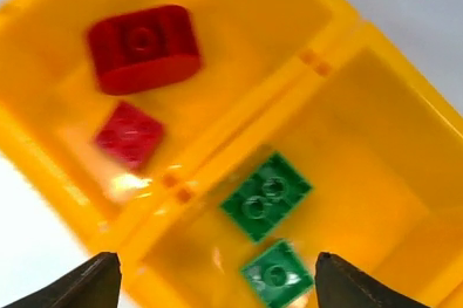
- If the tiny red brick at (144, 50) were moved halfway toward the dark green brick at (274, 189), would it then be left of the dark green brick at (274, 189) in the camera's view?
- yes
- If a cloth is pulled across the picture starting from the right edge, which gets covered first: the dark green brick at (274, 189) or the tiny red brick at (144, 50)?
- the dark green brick
